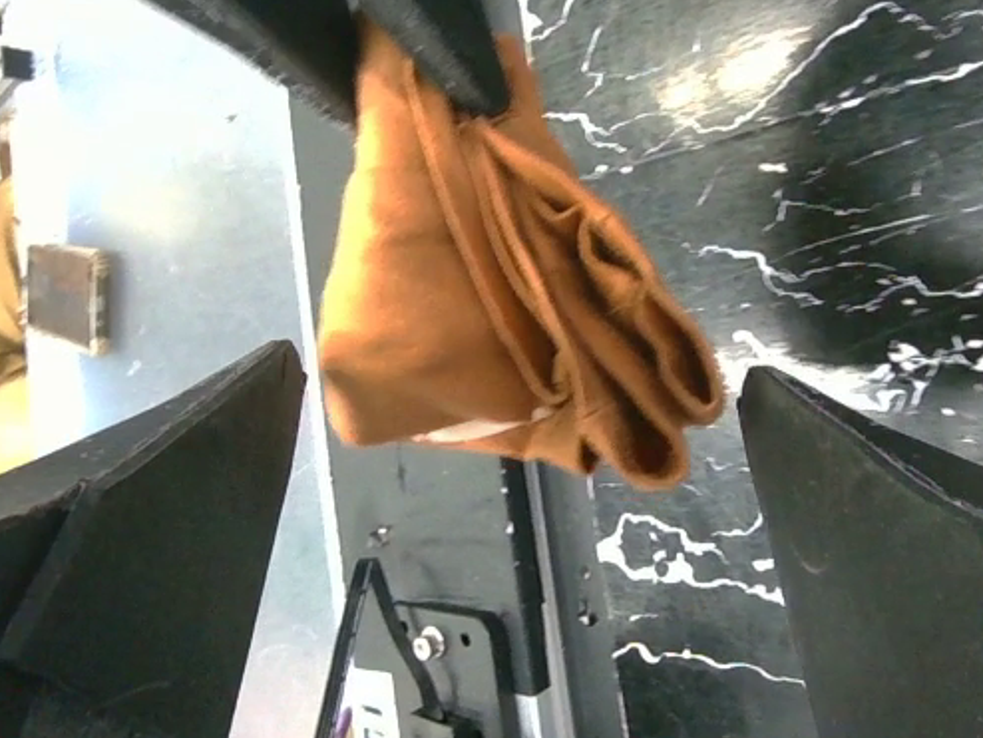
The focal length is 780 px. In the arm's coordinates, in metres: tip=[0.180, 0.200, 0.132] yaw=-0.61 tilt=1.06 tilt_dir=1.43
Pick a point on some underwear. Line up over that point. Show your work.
Underwear: pixel (456, 307)
Spot straight below the gripper: (514, 384)
Gap right in the image ≈ -0.003 m
Gap up in the image ≈ 0.015 m
Image right, in the arm's axes = (cos(yaw), sin(yaw)) = (cos(-0.61), sin(-0.61)) = (0.820, -0.573)
Image up, in the arm's axes = (-sin(yaw), cos(yaw)) = (0.573, 0.820)
Move = gap right × image right + gap up × image up = -0.003 × (0.820, -0.573) + 0.015 × (0.573, 0.820) = (0.006, 0.014) m
Goal = tip + move = (0.180, 0.200) + (0.006, 0.014) = (0.186, 0.214) m
Distance to move = √(0.006² + 0.014²) = 0.015 m
Lined up to begin with (within 0.02 m)? 0.015 < 0.02, so yes
